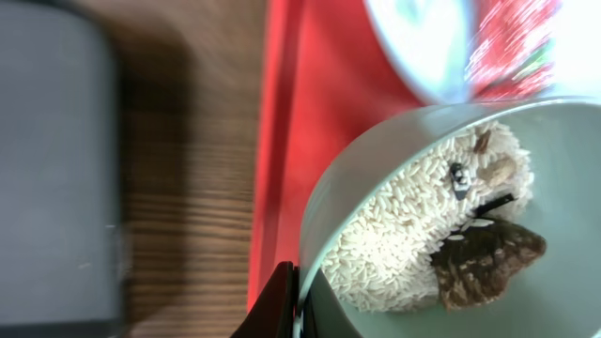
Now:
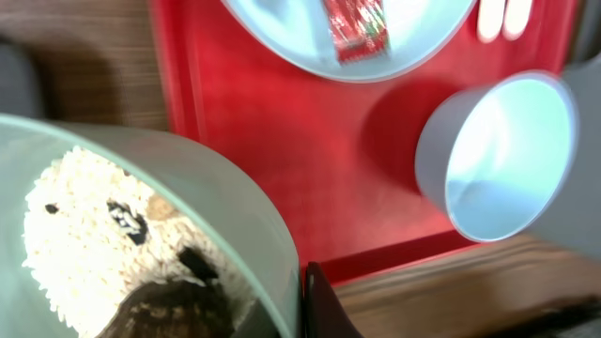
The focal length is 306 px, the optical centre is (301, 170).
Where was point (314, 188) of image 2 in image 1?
hidden
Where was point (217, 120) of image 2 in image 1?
[300, 143]
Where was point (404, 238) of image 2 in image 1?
hidden
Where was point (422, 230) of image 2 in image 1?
hidden
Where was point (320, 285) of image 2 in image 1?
on the gripper
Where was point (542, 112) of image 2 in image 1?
out of view
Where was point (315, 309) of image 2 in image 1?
on the gripper
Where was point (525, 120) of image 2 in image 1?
out of view
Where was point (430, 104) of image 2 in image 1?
hidden
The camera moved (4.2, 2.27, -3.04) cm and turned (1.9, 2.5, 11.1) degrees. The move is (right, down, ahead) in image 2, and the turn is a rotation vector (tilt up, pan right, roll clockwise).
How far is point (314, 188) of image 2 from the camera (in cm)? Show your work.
In image 1: hidden, so can't triangulate
Depth: about 22.0 cm
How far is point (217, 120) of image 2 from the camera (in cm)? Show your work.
In image 1: (300, 143)
Lens distortion: small
Corrected for the turn = (300, 143) rotated by (-1.9, -2.5, -11.1) degrees = (283, 155)
Disparity in x = 283 - 217 = 66 px
Pixels from centre = 283 - 301 = -18 px
Depth = (focal length * move right - pixels from centre * move ahead) / disparity = (306 * 4.2 - (-18) * (-3.04)) / 66 = (1285.2 - 54.72) / 66 = 1230.48 / 66 = 18.6 cm
